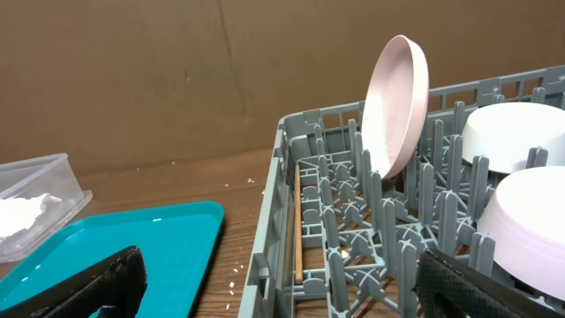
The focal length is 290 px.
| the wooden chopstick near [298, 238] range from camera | 33.2 cm |
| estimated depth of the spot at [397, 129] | 36.7 cm |
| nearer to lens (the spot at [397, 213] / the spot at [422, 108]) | the spot at [422, 108] |
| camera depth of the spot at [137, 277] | 9.0 cm |
